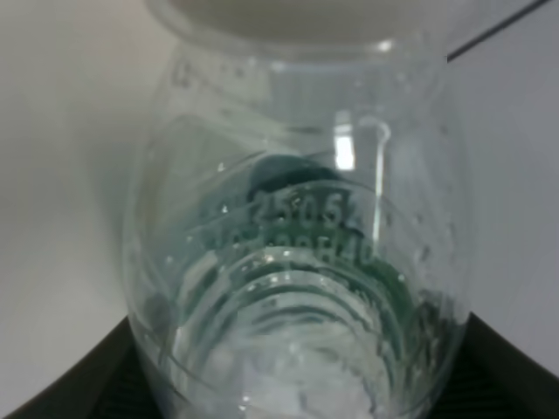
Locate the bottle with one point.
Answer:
[297,227]

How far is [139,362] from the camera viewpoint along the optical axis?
0.115 meters

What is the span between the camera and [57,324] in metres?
0.237

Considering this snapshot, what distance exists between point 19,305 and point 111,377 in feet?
0.498

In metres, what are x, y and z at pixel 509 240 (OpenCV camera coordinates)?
(0.137, 0.018, 0.323)

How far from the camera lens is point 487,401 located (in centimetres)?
10.2

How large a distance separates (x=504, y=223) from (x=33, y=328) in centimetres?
26.0

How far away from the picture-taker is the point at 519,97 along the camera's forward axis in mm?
312

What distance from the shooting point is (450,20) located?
0.312 metres

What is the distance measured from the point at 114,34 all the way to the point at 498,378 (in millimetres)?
272

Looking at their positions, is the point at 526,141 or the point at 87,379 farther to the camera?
the point at 526,141

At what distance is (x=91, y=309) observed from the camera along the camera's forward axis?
0.249 m

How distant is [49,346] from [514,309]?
0.853 ft

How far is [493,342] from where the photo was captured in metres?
0.099

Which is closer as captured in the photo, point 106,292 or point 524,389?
point 524,389

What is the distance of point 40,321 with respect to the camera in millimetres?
232

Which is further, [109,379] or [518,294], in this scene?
[518,294]

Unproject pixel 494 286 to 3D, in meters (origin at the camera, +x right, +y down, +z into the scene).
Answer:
(0.130, 0.047, 0.327)
